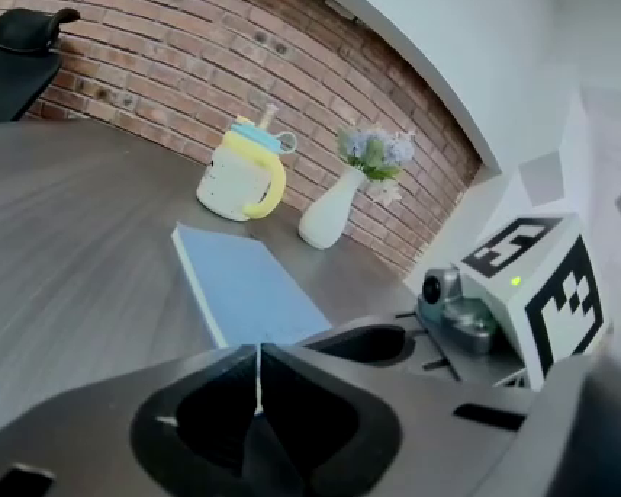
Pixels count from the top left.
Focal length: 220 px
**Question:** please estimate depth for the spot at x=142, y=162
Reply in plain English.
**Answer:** In camera coordinates, the spot at x=142, y=162 has a depth of 14.2 inches.

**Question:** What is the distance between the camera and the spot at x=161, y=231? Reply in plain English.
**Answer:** The spot at x=161, y=231 has a depth from the camera of 8.7 inches.

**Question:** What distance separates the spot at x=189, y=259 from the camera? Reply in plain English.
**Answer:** From the lens, the spot at x=189, y=259 is about 8.0 inches away.

